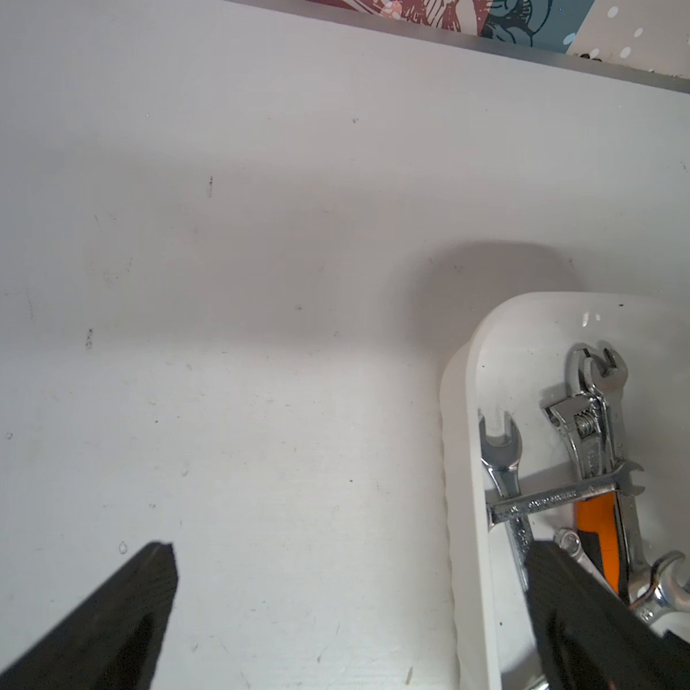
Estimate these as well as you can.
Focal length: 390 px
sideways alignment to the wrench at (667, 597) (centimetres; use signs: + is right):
18
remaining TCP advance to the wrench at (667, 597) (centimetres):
8
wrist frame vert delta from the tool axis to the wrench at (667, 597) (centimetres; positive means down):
14
